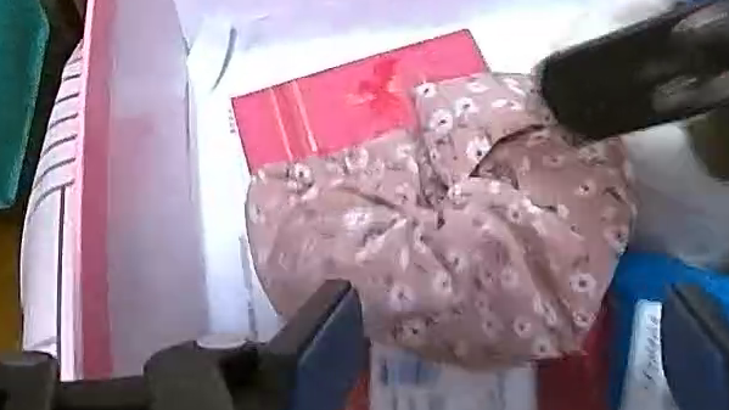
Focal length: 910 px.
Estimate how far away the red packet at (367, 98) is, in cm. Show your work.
Physical size ~ 8.8 cm
Endpoints: (240, 138), (484, 63)
Apparent size = sqrt((484 - 240)**2 + (138 - 63)**2) = 255 px
Distance from the camera = focal length * physical size / apparent size = 910 * 8.8 / 255 = 31.4 cm
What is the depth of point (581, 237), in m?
0.203
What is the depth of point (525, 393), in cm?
21.6
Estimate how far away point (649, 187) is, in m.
0.233
